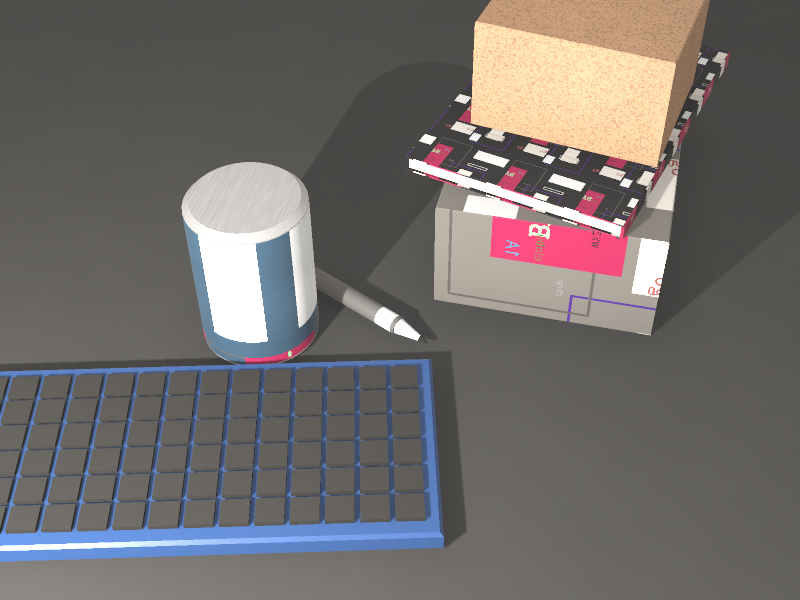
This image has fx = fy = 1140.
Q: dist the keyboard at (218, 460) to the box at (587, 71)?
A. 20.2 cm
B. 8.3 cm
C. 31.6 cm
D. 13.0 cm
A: C
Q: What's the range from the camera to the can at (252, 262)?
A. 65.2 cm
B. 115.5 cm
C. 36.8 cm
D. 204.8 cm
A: A
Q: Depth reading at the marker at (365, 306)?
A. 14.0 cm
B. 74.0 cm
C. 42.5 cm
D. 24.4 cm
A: B
